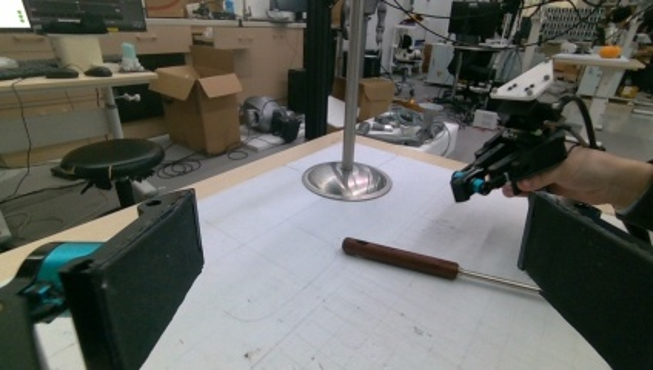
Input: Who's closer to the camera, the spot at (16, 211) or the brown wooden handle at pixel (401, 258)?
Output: the brown wooden handle at pixel (401, 258)
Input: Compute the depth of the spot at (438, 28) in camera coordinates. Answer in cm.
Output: 360.6 cm
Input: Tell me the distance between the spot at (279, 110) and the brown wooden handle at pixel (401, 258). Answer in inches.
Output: 94.0 in
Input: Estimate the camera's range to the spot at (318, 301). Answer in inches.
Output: 12.7 in
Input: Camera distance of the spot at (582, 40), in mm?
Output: 2849 mm
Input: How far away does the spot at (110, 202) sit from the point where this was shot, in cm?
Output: 174.0 cm
